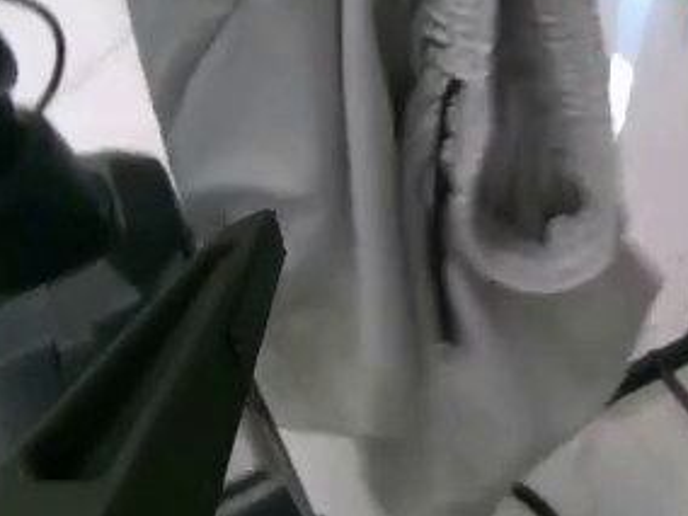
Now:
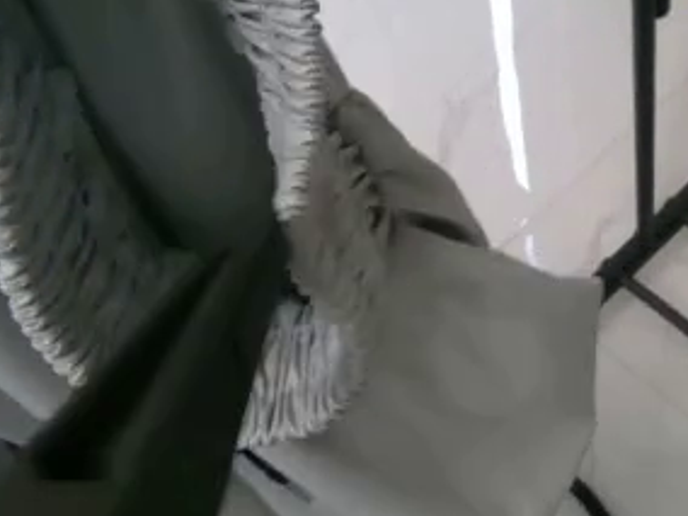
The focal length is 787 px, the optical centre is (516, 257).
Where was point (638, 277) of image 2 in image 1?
[677, 374]
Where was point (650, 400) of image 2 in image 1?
[659, 488]
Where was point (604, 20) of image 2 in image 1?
out of view
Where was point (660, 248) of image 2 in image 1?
out of view
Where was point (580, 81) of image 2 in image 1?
[671, 191]
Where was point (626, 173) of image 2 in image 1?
out of view
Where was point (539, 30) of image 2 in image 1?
[646, 138]
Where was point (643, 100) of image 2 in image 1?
out of view
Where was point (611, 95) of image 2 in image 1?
out of view
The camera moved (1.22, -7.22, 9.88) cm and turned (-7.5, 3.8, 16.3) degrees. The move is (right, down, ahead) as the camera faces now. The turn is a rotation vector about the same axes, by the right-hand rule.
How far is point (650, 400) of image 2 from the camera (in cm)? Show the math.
In image 1: (659, 488)
Lens distortion: small
With the camera's turn undone = (659, 488) rotated by (7.5, -3.8, -16.3) degrees = (646, 339)
Disparity in y = 339 - 400 = -61 px
Pixels from centre = 339 - 257 = 82 px
Depth = (focal length * move down - pixels from centre * move ahead) / disparity = (787 * (-7.22) - 82 * 9.88) / (-61) = (-5682.14 - 810.16) / (-61) = -6492.3 / (-61) = 106.4 cm
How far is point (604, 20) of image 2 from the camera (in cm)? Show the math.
In image 1: out of view, so can't triangulate
Depth by eye ~ 144.0 cm
